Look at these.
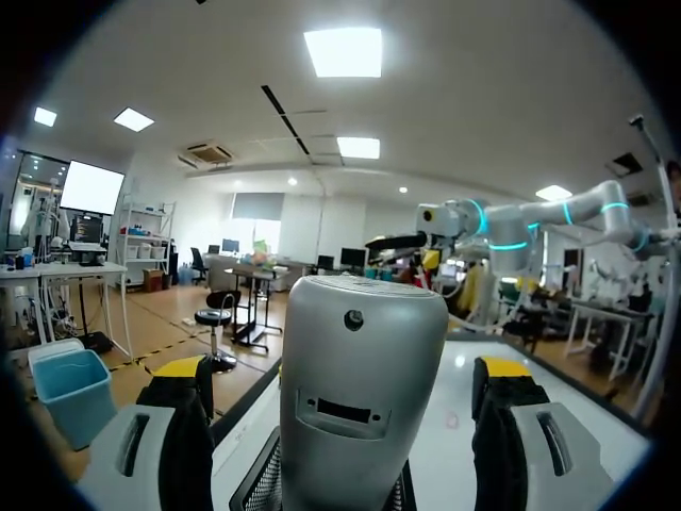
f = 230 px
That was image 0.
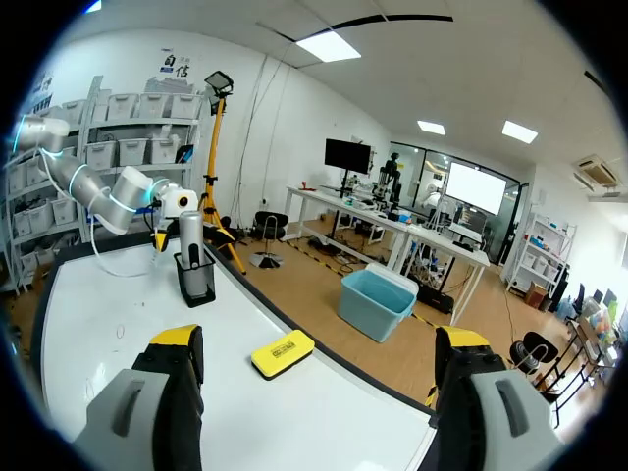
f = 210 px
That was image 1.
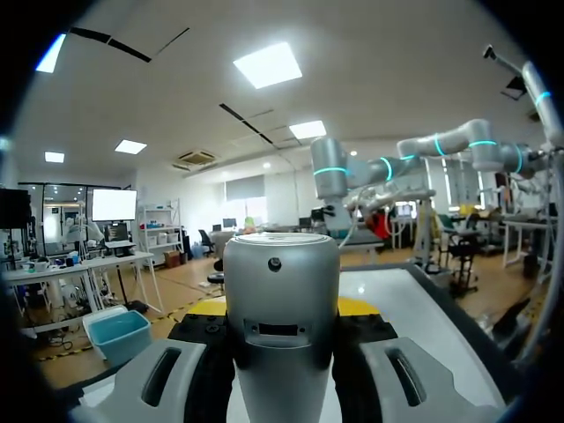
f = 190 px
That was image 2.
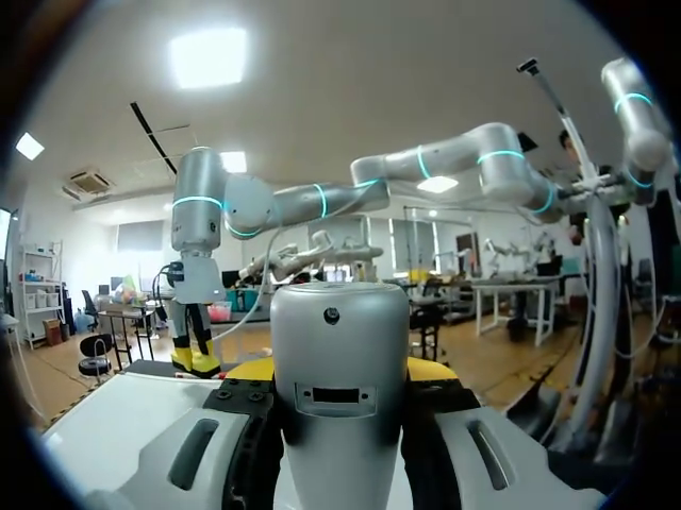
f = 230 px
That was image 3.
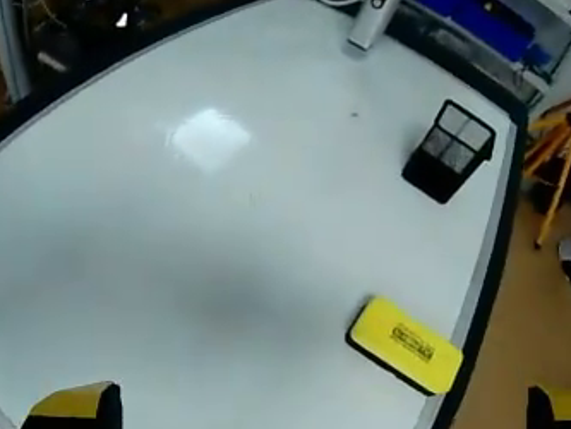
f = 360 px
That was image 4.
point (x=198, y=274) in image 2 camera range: 11 ft
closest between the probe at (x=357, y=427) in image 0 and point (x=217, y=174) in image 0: the probe at (x=357, y=427) in image 0
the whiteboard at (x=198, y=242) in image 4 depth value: 1 ft
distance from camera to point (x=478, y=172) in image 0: 10 ft
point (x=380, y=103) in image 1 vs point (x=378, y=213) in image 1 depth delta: 4 ft
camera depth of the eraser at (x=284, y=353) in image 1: 1 ft
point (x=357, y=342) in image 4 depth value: 1 ft
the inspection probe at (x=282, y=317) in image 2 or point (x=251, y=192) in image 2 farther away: point (x=251, y=192) in image 2
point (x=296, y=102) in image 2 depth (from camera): 8 ft
